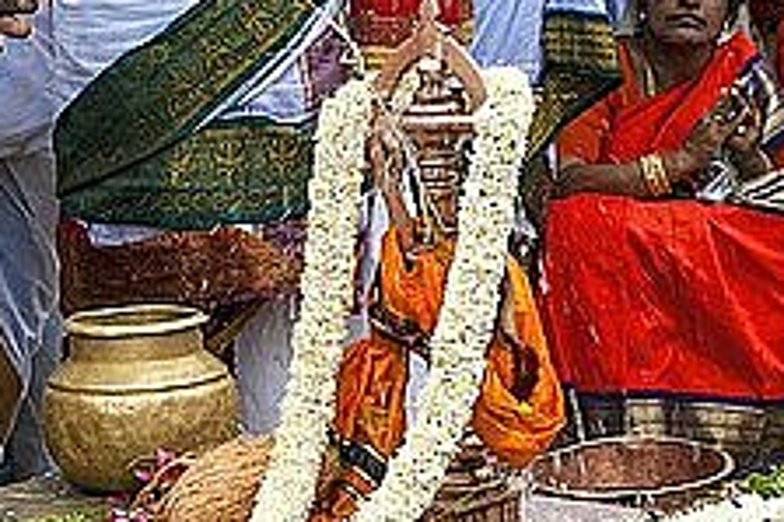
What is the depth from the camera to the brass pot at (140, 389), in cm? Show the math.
Opposite edges: (43, 403), (239, 403)
Actual size across the view ≈ 24.3 cm
Size in pixels = 239 − 43 = 196 px
Focal length ≈ 2820 px
Distance = focal length × actual size / size in pixels = 2820 × 24.3 / 196 = 349.6 cm
